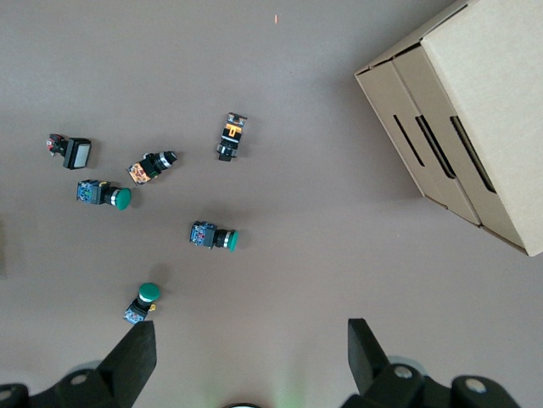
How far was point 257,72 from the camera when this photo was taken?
0.518 meters

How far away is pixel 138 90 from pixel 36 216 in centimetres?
29.6

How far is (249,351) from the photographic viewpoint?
0.658 m

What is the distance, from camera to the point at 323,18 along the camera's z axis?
0.497 metres

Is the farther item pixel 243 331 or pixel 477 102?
pixel 243 331

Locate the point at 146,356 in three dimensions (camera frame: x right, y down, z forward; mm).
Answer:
(-54, 64, 139)

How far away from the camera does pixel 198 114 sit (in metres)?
0.535

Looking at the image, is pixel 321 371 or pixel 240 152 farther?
pixel 321 371

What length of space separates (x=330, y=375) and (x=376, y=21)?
656mm

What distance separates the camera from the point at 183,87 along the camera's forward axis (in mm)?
524

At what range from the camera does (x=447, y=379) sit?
2.216 ft

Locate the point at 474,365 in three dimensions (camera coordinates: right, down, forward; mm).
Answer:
(412, 327, 666)

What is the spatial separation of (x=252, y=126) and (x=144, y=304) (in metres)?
0.380

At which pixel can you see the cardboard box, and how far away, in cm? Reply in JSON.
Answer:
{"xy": [476, 110], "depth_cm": 29.0}

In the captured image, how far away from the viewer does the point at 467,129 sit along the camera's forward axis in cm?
29.7

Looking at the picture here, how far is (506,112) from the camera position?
0.954 ft

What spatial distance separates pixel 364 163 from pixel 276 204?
0.166 meters

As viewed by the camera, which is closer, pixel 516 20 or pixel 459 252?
pixel 516 20
